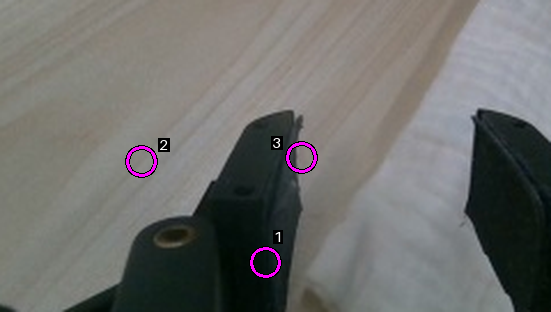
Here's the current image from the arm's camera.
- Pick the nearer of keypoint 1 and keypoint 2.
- Keypoint 1
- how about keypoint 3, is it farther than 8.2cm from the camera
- Yep
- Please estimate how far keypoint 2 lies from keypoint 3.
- ~4.5cm
